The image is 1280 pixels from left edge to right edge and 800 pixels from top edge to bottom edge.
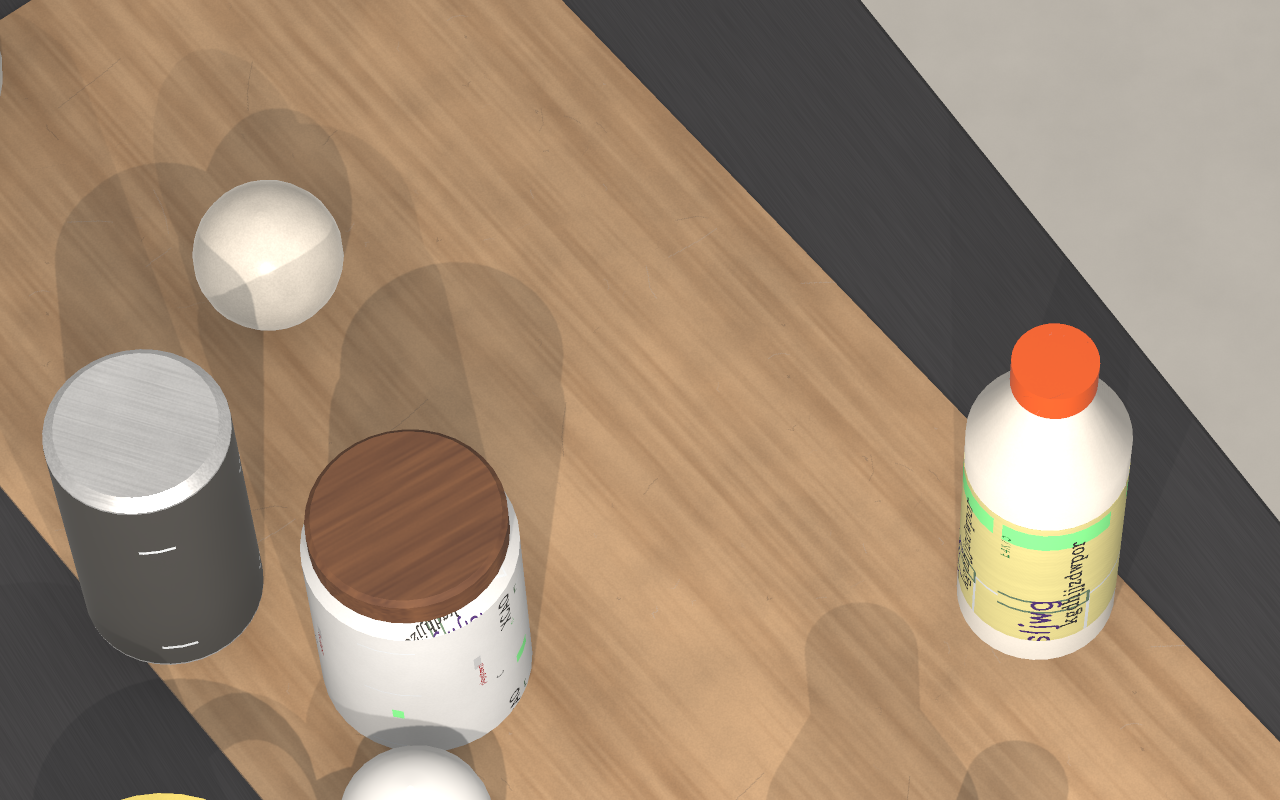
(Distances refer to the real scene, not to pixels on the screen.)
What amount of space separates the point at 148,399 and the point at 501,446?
0.175m

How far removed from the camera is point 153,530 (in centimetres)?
166.3

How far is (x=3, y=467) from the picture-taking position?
1799 mm

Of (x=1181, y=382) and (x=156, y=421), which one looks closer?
(x=156, y=421)

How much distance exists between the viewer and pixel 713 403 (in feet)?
5.917

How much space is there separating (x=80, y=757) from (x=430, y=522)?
0.180 m

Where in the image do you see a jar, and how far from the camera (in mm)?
[416,590], 1639 mm

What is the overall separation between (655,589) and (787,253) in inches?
6.04

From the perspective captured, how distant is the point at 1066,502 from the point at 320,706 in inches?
11.44

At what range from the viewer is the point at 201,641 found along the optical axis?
5.708 ft

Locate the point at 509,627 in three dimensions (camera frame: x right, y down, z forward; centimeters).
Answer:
(-4.6, 8.0, 168.5)

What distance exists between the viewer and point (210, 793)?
173.0cm

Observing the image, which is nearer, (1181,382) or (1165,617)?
(1165,617)

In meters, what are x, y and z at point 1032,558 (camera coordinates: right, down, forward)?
(0.137, 0.055, 1.679)

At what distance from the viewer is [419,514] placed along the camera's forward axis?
165.4cm

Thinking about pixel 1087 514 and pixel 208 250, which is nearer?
pixel 1087 514

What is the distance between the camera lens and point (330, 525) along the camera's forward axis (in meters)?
1.652

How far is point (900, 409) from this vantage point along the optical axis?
1.800 metres

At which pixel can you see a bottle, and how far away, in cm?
(1043,499), 164.5 cm
